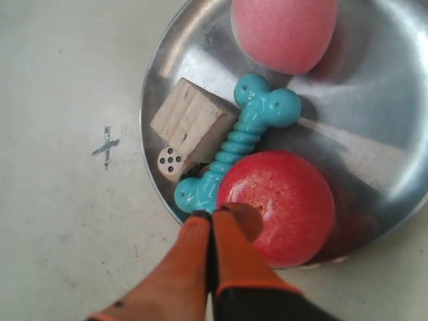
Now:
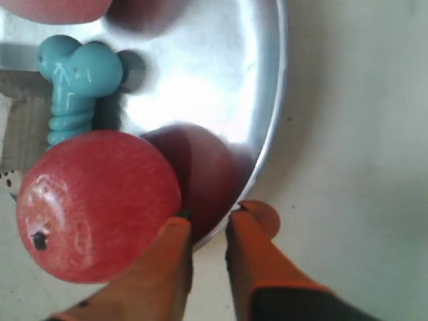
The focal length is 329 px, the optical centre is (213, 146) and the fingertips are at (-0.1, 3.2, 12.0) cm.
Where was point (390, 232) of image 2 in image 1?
out of view
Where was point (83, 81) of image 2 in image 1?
[273, 112]
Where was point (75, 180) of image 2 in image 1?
[292, 183]
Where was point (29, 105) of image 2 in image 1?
[226, 118]
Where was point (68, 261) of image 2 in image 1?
[272, 239]
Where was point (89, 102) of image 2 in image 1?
[265, 128]
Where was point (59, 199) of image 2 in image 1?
[279, 192]
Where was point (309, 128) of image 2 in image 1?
out of view
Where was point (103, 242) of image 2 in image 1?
[303, 233]
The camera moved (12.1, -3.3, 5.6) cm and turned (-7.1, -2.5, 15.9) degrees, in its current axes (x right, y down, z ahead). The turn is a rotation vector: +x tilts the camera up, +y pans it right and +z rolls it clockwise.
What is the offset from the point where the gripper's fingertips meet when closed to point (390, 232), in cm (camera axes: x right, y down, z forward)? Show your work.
Same point in image 1: out of view, so can't triangulate
Depth by eye: about 15.4 cm
Right of the camera = (x - centre x) * depth / focal length = (390 - 213) * 15.4 / 329 = 8.3 cm
Down from the camera = (y - centre y) * depth / focal length = (232 - 146) * 15.4 / 329 = 4.0 cm
From the fingertips = (right, down, depth) - fingertips = (8.3, 4.0, 15.4) - (-0.1, 3.2, 12.0) = (8.4, 0.8, 3.4) cm
If I closed now, would that point be between the fingertips? no
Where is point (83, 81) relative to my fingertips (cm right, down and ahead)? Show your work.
Same point in image 1: (273, 112)
Lens distortion: small
Corrected for the turn = (273, 112) rotated by (7.1, 2.5, -15.9) degrees = (272, 52)
Shift in x = 272 - 83 = 189 px
Pixels from centre = 272 - 213 = 59 px
Depth = (focal length * move right - pixels from centre * move ahead) / shift = (329 * 12.1 - 59 * 5.6) / 189 = (3980.9 - 330.4) / 189 = 3650.5 / 189 = 19.3 cm
Right of the camera = (x - centre x) * depth / focal length = (83 - 213) * 19.3 / 329 = -7.6 cm
Down from the camera = (y - centre y) * depth / focal length = (81 - 146) * 19.3 / 329 = -3.8 cm
From the fingertips = (right, down, depth) - fingertips = (-7.6, -3.8, 19.3) - (-0.1, 3.2, 12.0) = (-7.5, -7.0, 7.3) cm
If I closed now, would that point be between the fingertips? no
